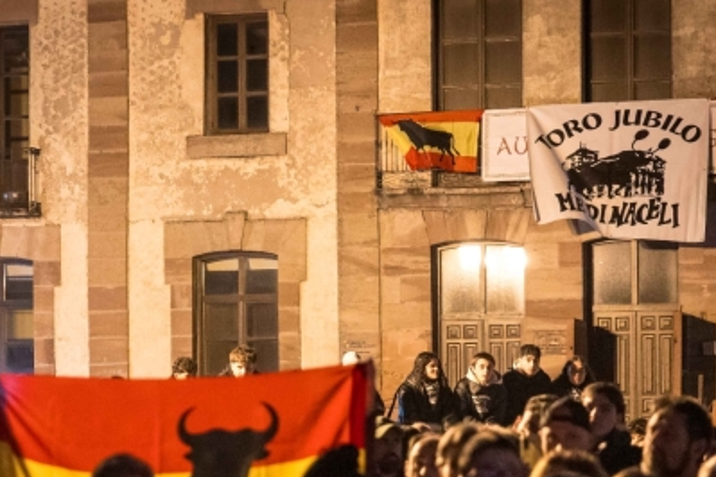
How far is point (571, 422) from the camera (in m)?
8.906
